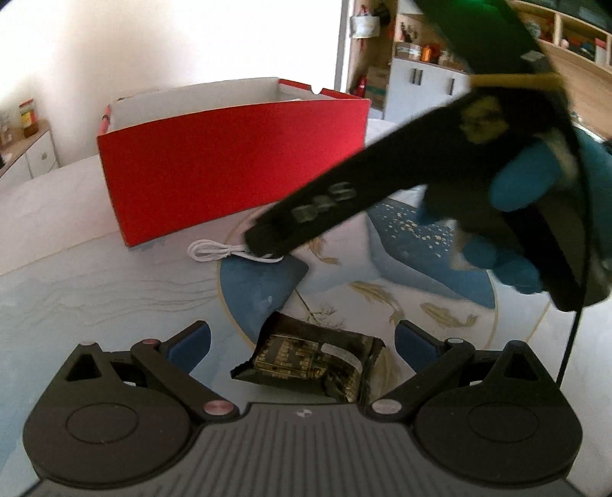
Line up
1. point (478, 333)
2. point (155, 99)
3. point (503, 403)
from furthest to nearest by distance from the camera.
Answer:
point (155, 99) → point (478, 333) → point (503, 403)

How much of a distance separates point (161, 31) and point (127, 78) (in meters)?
0.220

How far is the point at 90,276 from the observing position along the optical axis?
195 millimetres

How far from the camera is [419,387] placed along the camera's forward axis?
2.56 inches

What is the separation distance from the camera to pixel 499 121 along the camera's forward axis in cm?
7.3

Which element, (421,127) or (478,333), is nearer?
(421,127)

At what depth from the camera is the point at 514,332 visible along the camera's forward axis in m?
0.181

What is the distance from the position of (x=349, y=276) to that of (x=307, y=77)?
48.90 inches

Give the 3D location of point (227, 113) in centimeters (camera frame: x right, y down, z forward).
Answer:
(-6.2, -11.5, 20.7)

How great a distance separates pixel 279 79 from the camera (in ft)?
1.325

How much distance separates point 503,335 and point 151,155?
31.1cm

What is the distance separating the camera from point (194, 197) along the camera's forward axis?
239mm

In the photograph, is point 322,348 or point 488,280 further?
point 488,280

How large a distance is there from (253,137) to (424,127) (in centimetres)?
18.4

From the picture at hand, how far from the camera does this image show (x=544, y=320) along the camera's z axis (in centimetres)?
19.0

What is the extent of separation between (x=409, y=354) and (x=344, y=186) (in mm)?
75

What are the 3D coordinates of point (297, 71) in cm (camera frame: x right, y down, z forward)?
(-2.8, -82.4, 109.4)

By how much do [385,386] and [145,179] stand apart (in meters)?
0.229

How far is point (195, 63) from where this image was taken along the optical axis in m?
0.867

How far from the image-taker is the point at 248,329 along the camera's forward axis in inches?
6.95

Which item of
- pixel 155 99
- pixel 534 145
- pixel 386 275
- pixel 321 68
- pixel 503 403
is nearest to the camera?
pixel 503 403

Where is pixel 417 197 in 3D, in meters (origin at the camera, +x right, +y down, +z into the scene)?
(0.143, -0.073, 0.335)
